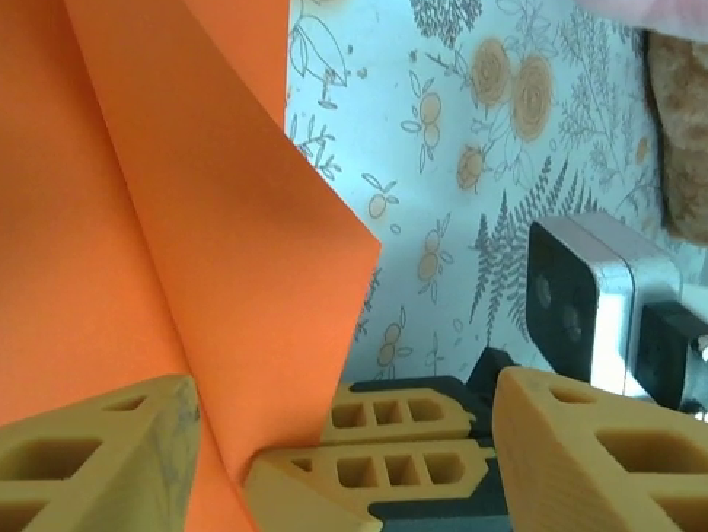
- On which side, left or right, of the fingers is the paper seen at x=66, y=171?
= left
- What forward distance along the tool axis separates the fingertips from the paper seen at x=66, y=171, in cm? Digits only.
= 3.7
